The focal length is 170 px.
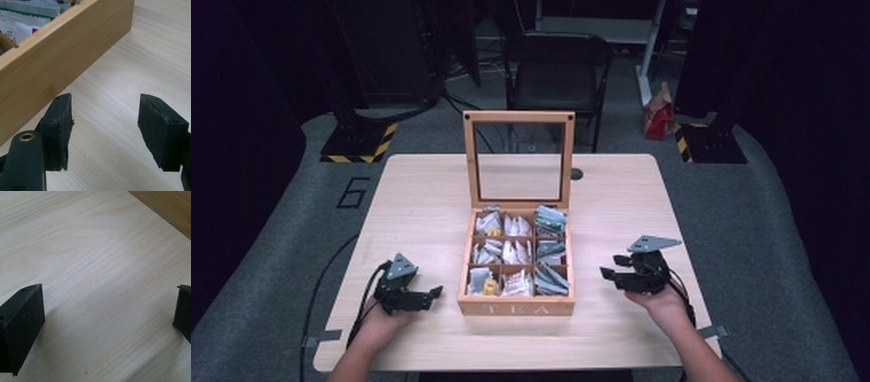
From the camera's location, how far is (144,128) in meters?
0.097

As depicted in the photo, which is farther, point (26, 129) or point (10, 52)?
point (26, 129)

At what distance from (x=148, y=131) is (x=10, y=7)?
0.161 metres

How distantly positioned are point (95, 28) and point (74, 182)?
150 millimetres

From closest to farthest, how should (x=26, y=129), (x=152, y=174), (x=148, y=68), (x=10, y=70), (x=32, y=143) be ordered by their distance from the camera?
(x=32, y=143) < (x=10, y=70) < (x=152, y=174) < (x=26, y=129) < (x=148, y=68)

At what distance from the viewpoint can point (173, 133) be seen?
0.236 feet

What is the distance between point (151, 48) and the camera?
0.224 m

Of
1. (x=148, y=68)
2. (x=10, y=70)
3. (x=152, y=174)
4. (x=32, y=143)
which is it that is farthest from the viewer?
(x=148, y=68)

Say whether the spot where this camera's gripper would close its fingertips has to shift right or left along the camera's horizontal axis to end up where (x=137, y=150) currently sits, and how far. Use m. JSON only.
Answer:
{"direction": "right", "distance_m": 0.033}

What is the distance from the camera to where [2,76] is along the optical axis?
4.90 inches

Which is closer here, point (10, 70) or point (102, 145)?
point (10, 70)

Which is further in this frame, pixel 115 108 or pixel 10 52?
pixel 115 108

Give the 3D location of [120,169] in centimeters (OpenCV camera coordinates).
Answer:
(2.2, 6.5, 15.1)

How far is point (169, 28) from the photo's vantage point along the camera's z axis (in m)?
0.241

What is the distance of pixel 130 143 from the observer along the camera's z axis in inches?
6.39

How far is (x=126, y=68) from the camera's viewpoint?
20.8 cm

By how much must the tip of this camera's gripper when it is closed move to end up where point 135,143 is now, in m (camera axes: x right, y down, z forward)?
(0.032, 0.036, 0.050)

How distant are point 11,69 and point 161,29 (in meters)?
0.204

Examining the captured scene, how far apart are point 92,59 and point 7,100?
109mm

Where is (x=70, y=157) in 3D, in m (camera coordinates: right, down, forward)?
(-0.023, 0.058, 0.158)

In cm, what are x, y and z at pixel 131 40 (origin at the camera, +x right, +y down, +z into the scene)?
(4.8, -7.5, 23.4)

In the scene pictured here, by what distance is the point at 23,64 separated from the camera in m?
0.134

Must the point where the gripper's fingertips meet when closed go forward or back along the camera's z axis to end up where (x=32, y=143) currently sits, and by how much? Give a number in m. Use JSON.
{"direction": "back", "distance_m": 0.049}

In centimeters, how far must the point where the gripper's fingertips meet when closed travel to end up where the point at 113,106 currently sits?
7.2

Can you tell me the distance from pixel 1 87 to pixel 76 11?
0.090 metres

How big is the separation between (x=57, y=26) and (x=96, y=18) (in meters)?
0.050

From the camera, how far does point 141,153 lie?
0.515 ft
